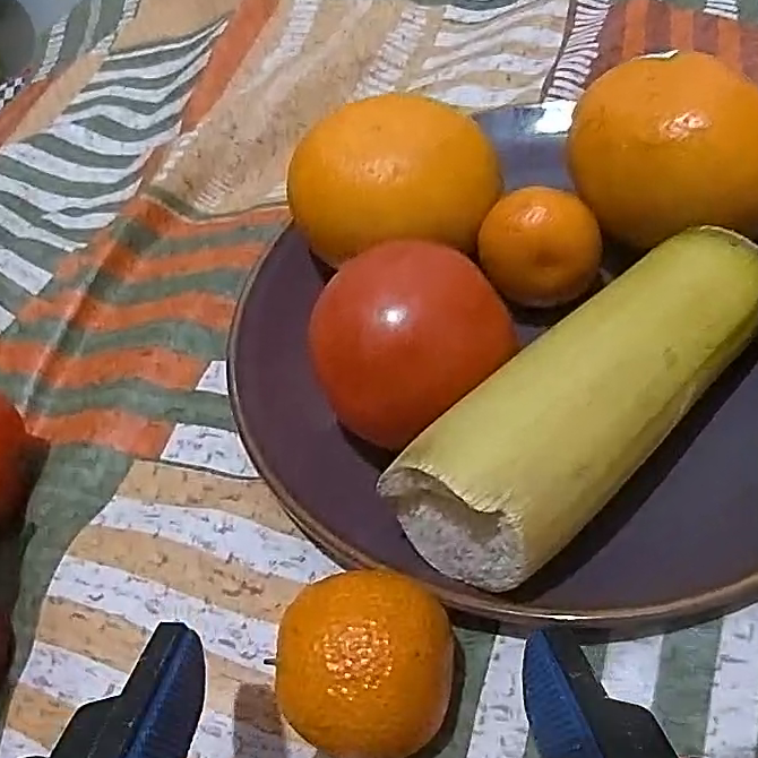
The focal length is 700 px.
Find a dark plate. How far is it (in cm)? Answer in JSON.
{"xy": [640, 584], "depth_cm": 13.2}
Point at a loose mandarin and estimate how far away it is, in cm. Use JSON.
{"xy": [365, 669], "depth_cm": 11.7}
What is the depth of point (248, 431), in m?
0.180
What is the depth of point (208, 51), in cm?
32.7
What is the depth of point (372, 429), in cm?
16.0
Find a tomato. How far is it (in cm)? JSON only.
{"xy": [411, 341], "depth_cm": 14.8}
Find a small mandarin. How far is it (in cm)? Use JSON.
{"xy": [541, 244], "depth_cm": 17.3}
